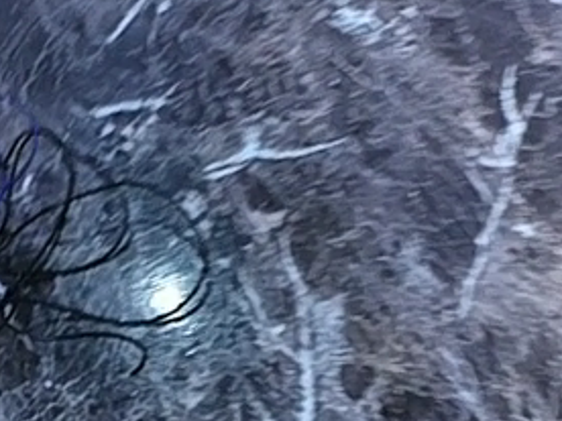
Operator: Q: distance between the surface at [499, 417] and the surface at [243, 37] (mm)? No need to be exact.
Robot: 243 mm
Operator: I need to know which of the surface at [499, 417] and the surface at [243, 37] is farther from the camera.
Robot: The surface at [243, 37]
Operator: What distance is there between the surface at [432, 304] and the surface at [202, 200] (mm)? No need to be exact.
Robot: 115 mm
Operator: Which is farther out, the surface at [516, 17] or the surface at [361, 283]?
Robot: The surface at [516, 17]
